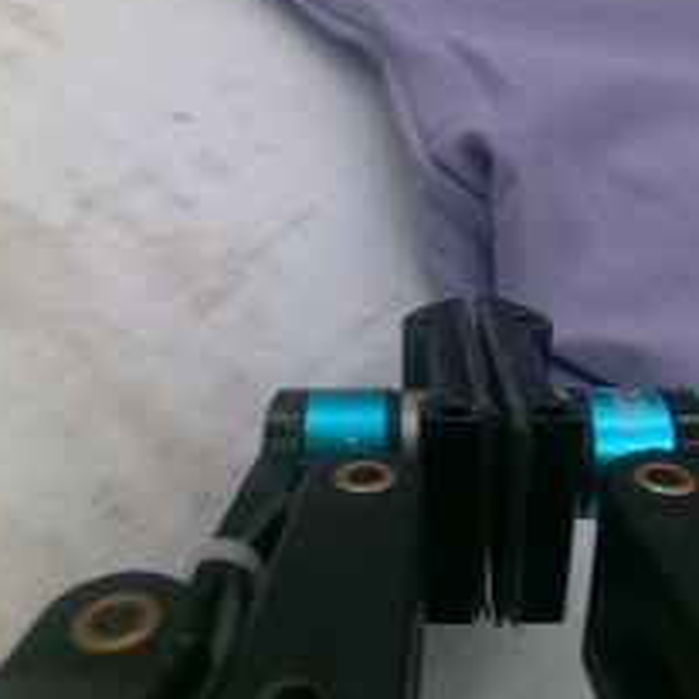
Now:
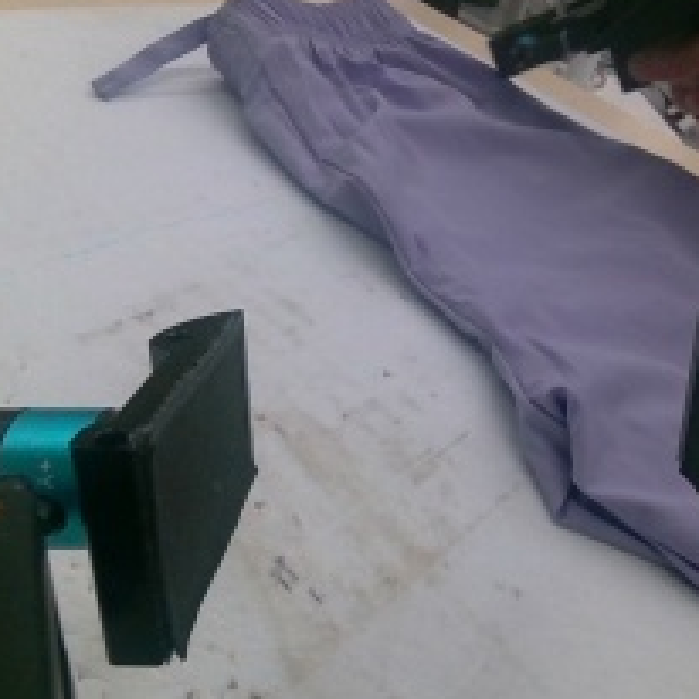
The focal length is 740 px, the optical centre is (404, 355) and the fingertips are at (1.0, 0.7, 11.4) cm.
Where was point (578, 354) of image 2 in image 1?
[537, 64]
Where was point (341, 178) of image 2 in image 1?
out of view
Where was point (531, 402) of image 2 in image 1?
[432, 159]
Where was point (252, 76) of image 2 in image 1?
out of view
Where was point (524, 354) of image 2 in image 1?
[431, 69]
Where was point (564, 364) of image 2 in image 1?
[502, 86]
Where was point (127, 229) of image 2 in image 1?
out of view
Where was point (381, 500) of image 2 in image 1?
[129, 354]
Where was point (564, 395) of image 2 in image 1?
[487, 149]
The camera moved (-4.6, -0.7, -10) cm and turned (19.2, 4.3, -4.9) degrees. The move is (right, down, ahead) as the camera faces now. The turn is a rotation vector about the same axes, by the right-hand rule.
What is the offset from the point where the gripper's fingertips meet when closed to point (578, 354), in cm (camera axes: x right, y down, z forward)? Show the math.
In image 1: (537, 64)
Lens distortion: small
With the camera's turn undone = (537, 64) rotated by (-19.2, -4.3, 4.9) degrees = (485, 336)
Shift in x = 485 - 578 = -93 px
Pixels from centre = 485 - 404 = 81 px
Depth = (focal length * move right - pixels from centre * move ahead) / shift = (740 * (-4.6) - 81 * (-10)) / (-93) = (-3404 - (-810)) / (-93) = -2594 / (-93) = 27.9 cm
Right of the camera = (x - centre x) * depth / focal length = (578 - 404) * 27.9 / 740 = 6.6 cm
Down from the camera = (y - centre y) * depth / focal length = (354 - 355) * 27.9 / 740 = 0.0 cm
From the fingertips = (right, down, depth) - fingertips = (6.6, 0.0, 27.9) - (1.0, 0.7, 11.4) = (5.6, -0.7, 16.5) cm
Between the fingers? no
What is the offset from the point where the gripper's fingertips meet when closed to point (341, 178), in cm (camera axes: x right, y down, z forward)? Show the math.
In image 1: out of view, so can't triangulate
Depth ~ 30.1 cm
Right of the camera = (x - centre x) * depth / focal length = (341 - 404) * 30.1 / 740 = -2.6 cm
Down from the camera = (y - centre y) * depth / focal length = (178 - 355) * 30.1 / 740 = -7.2 cm
From the fingertips = (right, down, depth) - fingertips = (-2.6, -7.2, 30.1) - (1.0, 0.7, 11.4) = (-3.6, -7.9, 18.7) cm
Between the fingers? no
